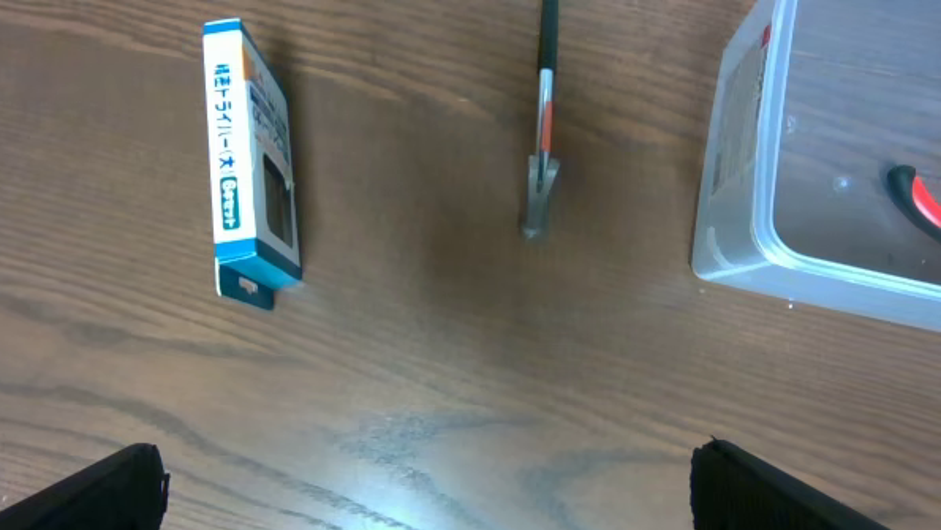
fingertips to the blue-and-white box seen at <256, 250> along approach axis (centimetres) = 16.1
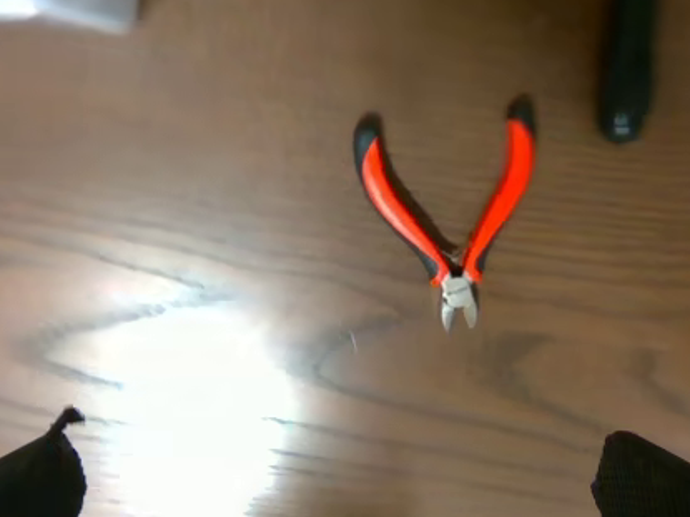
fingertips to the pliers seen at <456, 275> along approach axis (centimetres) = 16.2
